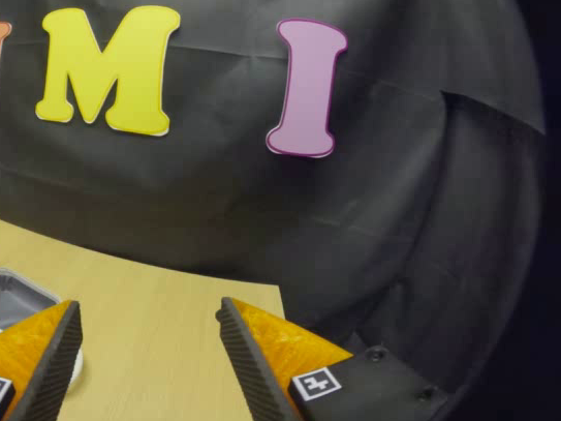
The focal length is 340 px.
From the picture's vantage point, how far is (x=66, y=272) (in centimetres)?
65.3

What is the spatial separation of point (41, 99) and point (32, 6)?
11.77 inches

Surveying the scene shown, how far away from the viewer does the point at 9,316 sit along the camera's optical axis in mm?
422

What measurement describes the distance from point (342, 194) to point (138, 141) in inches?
18.76

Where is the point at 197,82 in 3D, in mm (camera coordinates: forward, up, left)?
(640, 299, 154)

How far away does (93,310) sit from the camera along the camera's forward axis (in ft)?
1.886

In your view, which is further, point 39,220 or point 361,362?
point 39,220

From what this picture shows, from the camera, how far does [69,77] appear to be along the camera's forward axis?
59.9cm

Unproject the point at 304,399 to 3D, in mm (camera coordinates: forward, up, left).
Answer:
(79, -56, -12)

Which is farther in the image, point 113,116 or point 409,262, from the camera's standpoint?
point 409,262

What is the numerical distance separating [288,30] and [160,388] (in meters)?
0.788

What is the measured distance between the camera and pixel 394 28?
0.669 m

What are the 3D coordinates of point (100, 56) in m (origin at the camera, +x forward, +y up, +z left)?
(0.595, 0.389, 0.364)

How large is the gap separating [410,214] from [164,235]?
617 mm

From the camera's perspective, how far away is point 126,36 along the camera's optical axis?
585 millimetres

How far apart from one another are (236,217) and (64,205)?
1.385ft

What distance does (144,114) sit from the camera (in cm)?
64.9

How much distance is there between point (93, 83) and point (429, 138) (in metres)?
0.807

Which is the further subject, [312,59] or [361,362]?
[312,59]

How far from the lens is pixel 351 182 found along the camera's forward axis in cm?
77.4

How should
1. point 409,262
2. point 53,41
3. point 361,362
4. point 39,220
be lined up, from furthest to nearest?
point 409,262 → point 39,220 → point 53,41 → point 361,362

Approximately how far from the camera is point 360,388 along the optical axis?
0.273 feet

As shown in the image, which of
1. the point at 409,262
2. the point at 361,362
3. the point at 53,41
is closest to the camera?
the point at 361,362
